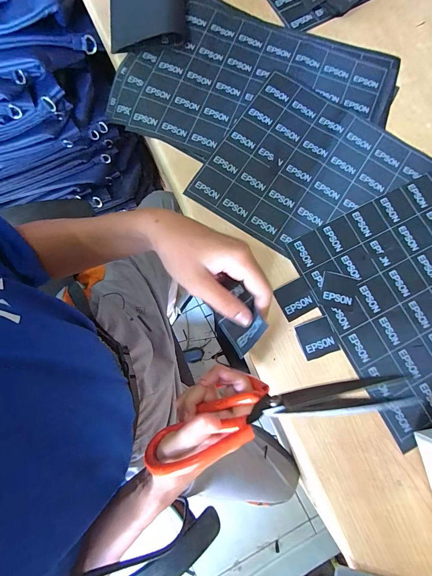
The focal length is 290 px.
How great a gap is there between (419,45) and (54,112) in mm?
613

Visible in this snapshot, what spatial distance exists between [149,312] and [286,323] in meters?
0.321

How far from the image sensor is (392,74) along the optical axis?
0.383 m

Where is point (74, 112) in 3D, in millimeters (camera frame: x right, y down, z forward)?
(-297, -368, 607)

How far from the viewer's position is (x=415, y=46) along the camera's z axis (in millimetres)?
389

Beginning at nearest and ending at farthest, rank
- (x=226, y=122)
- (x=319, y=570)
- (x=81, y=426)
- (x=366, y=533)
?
(x=81, y=426) → (x=366, y=533) → (x=226, y=122) → (x=319, y=570)

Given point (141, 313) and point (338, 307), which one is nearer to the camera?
point (338, 307)

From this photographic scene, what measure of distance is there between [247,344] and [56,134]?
61.8 cm

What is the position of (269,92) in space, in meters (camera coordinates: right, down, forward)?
(0.069, -0.252, 0.373)

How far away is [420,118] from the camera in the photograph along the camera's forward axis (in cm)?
37.0

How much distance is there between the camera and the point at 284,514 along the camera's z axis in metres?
0.976

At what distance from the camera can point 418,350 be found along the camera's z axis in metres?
0.319

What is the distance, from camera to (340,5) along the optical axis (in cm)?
39.2

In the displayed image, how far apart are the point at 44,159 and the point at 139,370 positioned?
1.774 feet

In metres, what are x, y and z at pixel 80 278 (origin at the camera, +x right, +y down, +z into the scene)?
(-0.268, -0.018, 0.572)

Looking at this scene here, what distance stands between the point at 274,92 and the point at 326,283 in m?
0.256

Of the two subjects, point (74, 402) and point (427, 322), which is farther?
point (427, 322)

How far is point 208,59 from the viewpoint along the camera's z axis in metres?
0.382

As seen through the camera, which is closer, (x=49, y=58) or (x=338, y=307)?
(x=338, y=307)

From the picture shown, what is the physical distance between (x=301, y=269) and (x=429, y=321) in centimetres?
15.3

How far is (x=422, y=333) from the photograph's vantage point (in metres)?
0.323

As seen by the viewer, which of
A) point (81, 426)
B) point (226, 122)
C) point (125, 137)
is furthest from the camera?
point (125, 137)

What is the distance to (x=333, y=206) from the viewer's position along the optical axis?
0.348 metres
